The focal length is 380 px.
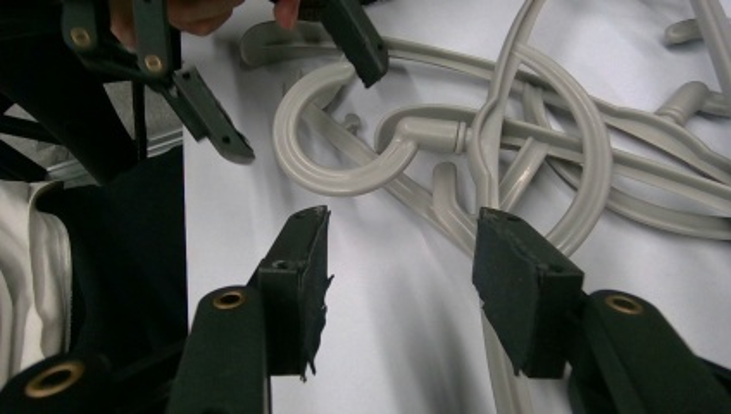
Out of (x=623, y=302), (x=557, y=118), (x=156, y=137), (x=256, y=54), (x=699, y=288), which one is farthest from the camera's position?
(x=156, y=137)

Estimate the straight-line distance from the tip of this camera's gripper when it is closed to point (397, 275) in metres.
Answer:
0.05

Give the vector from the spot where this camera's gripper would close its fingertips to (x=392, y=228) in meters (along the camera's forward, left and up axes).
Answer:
(0.060, -0.004, -0.003)

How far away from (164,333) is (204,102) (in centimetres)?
16.9

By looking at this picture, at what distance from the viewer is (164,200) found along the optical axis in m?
0.28

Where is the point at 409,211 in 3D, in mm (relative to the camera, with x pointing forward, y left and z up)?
(175, -21, -2)

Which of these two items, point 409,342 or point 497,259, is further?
point 409,342

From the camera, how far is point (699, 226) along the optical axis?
144 millimetres

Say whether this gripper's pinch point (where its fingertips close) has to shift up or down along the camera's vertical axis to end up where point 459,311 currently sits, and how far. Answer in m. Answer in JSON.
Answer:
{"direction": "down", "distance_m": 0.035}

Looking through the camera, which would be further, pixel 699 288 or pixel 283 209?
pixel 283 209

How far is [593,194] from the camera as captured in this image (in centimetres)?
13.0

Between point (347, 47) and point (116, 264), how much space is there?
8.17 inches

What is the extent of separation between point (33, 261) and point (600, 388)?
276 mm

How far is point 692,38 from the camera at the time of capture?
197mm

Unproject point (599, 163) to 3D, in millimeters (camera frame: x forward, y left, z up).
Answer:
(135, -85, 16)

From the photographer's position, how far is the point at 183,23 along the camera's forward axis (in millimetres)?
215

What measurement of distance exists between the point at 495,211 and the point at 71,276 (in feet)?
0.81

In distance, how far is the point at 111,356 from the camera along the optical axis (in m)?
0.22

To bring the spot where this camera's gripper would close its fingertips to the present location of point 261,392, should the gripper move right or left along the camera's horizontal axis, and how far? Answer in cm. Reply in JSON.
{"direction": "left", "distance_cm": 2.2}

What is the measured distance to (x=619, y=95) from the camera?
0.19 m

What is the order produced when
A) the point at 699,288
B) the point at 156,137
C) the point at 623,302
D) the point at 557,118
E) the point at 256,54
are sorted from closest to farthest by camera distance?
the point at 623,302
the point at 699,288
the point at 557,118
the point at 256,54
the point at 156,137

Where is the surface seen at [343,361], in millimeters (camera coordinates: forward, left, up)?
(147, 8, -61)

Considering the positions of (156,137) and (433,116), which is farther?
(156,137)

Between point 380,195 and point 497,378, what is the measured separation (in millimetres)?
92

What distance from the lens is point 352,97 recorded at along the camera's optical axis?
0.714ft

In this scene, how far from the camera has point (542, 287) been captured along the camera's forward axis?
0.225 ft
